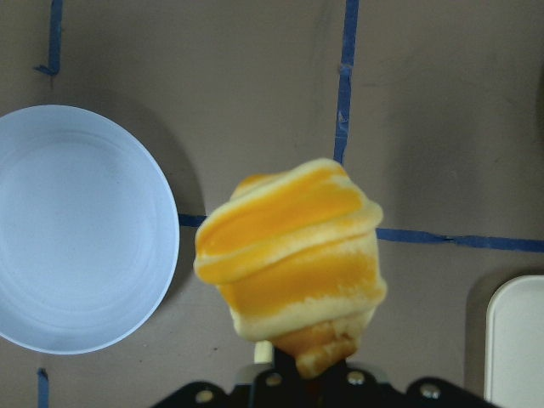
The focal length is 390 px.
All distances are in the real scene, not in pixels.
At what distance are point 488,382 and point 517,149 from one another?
0.189 meters

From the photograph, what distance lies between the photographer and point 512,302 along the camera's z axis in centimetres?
31.7

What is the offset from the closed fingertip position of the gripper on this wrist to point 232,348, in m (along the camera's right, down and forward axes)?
(-0.047, 0.065, 0.178)

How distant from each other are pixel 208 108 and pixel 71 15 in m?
0.137

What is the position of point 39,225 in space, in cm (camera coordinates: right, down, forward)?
(-20.1, 1.7, 33.8)

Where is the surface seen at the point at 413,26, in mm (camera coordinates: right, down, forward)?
(110, -140, 308)

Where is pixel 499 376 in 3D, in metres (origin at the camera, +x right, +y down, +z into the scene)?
(0.186, 0.140, 0.322)

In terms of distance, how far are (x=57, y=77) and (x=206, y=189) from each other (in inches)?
6.13

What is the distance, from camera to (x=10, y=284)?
34.2cm

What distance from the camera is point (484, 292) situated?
32.3 centimetres

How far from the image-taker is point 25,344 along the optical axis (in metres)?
0.327

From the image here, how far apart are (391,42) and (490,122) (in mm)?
101

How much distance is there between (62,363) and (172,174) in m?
0.196

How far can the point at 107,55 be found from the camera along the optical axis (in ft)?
1.065

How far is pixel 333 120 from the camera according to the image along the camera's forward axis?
0.318 meters

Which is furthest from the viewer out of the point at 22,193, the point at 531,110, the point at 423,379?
the point at 22,193

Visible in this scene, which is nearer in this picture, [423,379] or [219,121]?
[423,379]

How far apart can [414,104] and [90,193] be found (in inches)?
10.86

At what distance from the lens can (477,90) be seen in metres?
0.310

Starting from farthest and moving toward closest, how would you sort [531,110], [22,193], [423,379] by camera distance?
1. [22,193]
2. [531,110]
3. [423,379]

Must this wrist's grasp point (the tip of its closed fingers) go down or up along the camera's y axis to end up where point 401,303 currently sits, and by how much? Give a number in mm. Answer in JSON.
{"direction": "down", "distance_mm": 23}

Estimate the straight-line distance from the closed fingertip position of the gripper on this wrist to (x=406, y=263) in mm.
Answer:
191

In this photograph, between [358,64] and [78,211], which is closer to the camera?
[358,64]

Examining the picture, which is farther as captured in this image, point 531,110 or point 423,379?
point 531,110

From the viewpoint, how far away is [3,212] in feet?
1.111

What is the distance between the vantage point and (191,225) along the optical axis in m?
0.333

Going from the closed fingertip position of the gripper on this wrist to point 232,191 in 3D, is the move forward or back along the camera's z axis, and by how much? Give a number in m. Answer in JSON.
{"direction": "forward", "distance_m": 0.168}
